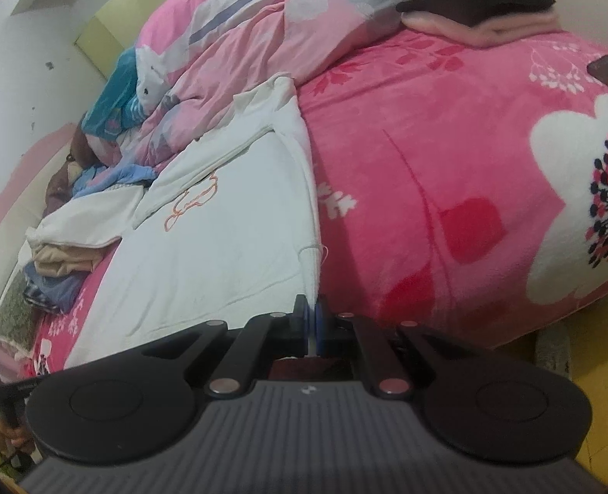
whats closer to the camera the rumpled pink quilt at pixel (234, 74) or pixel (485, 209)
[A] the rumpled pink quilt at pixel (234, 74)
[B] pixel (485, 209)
[B]
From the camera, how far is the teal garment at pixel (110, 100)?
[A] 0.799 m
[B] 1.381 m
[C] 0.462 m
[A]
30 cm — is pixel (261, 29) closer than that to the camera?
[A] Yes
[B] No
[B]
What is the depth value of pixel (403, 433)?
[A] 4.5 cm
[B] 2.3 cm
[A]
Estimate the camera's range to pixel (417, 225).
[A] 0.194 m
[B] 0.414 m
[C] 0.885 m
[A]
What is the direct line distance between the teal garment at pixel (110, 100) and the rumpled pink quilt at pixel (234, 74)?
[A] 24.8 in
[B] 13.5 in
[A]
